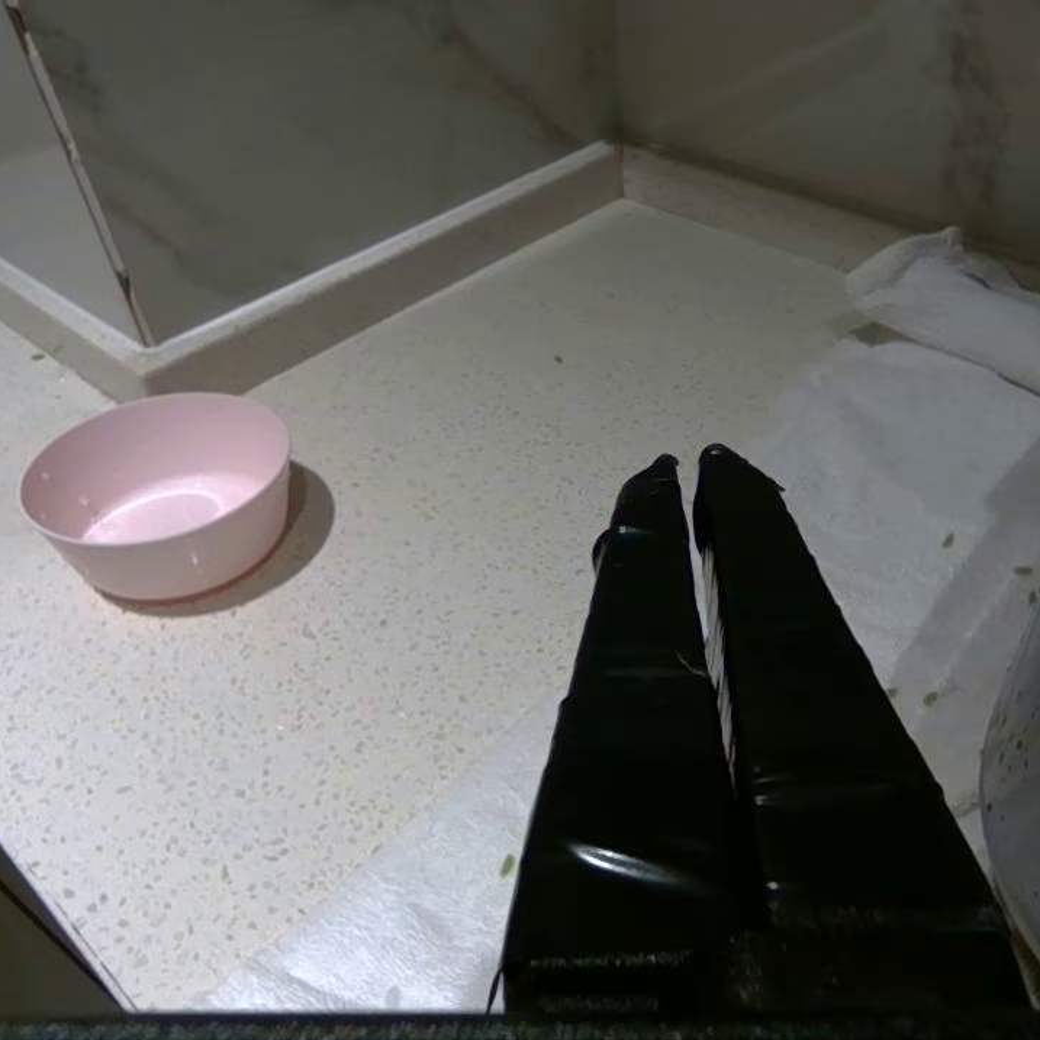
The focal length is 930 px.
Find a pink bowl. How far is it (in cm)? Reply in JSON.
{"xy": [155, 483], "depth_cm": 48.8}
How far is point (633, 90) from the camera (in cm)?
73.0
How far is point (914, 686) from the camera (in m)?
0.389
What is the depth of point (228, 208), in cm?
52.4
